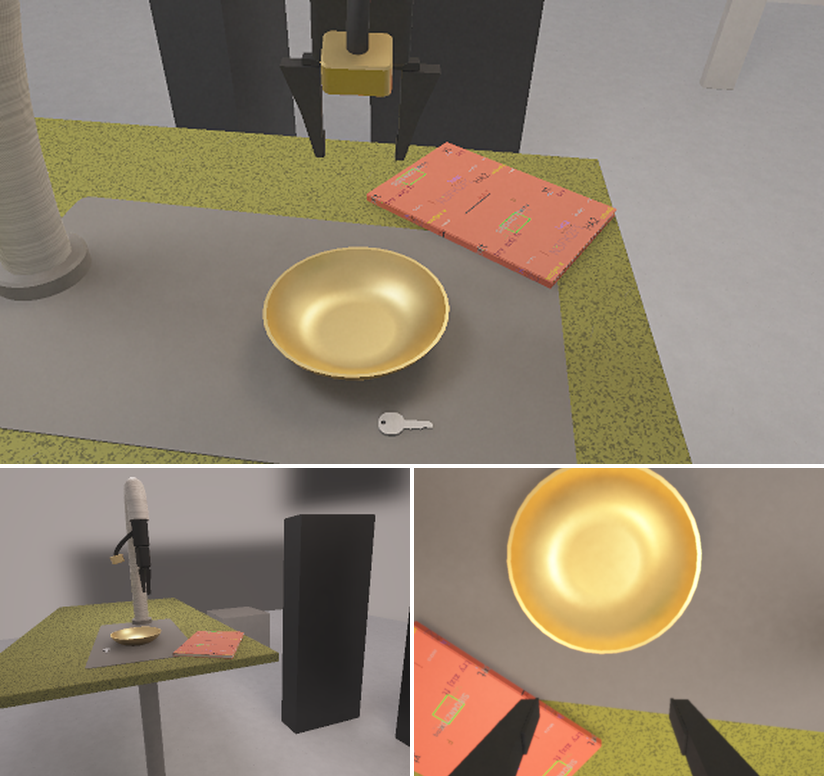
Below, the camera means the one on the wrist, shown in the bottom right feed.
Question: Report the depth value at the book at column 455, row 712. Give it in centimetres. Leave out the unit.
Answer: 29

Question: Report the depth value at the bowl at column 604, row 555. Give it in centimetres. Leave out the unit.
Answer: 25

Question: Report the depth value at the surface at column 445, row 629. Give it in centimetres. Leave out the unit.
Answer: 27

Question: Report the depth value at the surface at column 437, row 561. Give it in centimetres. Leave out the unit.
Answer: 24

